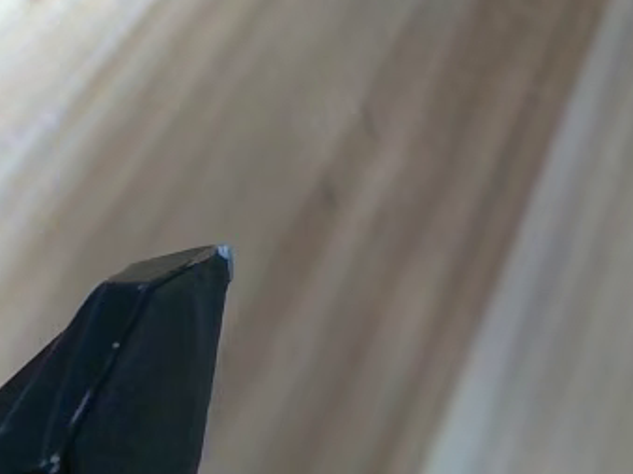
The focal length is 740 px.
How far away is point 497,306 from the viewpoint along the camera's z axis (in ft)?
0.61

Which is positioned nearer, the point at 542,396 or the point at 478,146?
the point at 542,396

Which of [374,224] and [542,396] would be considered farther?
[374,224]

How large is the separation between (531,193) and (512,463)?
2.86 inches

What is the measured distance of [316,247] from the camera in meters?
0.20

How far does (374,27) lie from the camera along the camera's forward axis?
0.23 m

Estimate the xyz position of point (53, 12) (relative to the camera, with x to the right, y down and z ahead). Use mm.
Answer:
(-81, -70, 239)

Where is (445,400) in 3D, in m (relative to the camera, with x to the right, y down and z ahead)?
(0.031, 0.039, 0.176)

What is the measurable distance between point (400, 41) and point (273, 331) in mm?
98

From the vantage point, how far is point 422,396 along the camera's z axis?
0.18 metres

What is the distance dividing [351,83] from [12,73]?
0.327 ft

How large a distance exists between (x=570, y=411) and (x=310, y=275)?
0.237 feet

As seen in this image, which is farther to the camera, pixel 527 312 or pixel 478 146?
pixel 478 146

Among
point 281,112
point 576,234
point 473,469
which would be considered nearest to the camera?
point 473,469

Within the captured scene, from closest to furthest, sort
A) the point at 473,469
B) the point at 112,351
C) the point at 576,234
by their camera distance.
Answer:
1. the point at 112,351
2. the point at 473,469
3. the point at 576,234

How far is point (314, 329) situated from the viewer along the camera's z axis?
18.6cm

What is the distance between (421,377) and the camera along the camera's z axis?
0.586 ft

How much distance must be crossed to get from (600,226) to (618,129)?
0.110ft

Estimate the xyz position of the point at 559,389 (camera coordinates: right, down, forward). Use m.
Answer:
(0.058, 0.037, 0.174)

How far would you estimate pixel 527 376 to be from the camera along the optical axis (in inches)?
6.95

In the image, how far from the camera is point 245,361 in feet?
0.61

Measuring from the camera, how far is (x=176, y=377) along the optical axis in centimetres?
8.6

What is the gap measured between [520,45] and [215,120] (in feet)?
0.31
